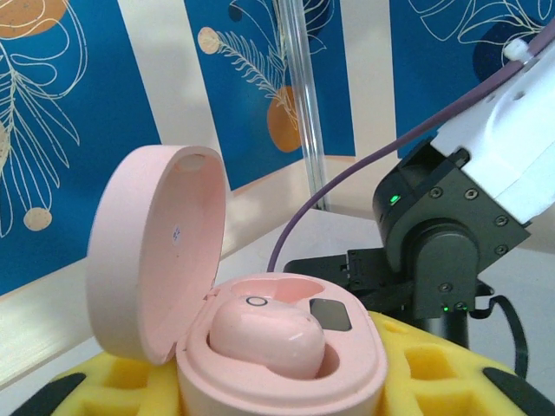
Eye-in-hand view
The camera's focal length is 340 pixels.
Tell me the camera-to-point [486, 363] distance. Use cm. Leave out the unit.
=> 6.5
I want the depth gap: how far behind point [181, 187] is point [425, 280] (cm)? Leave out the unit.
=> 10.3
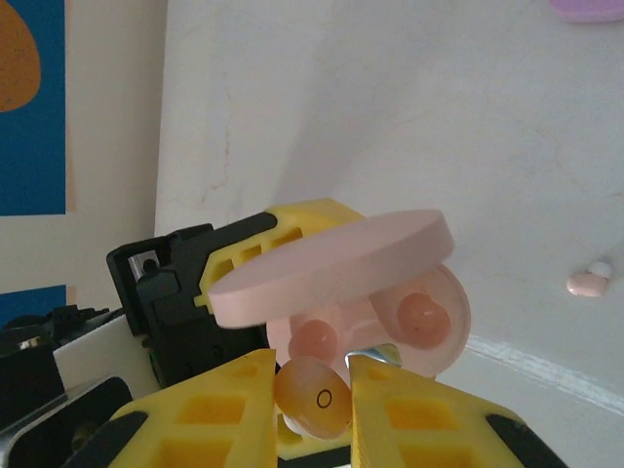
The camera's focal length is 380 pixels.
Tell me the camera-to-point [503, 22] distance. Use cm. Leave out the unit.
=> 28.1
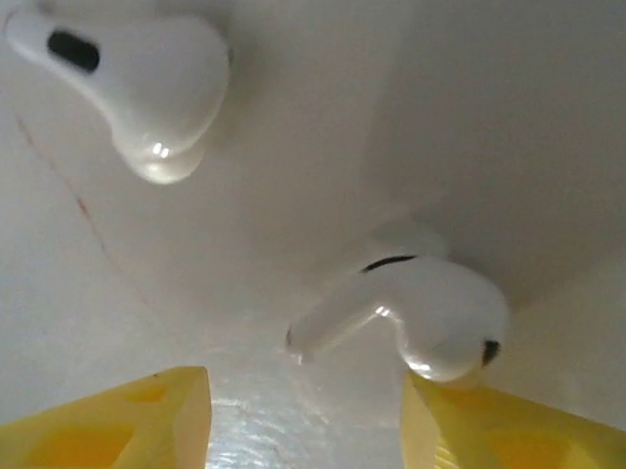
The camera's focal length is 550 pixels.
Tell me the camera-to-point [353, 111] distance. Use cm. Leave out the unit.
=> 6.7
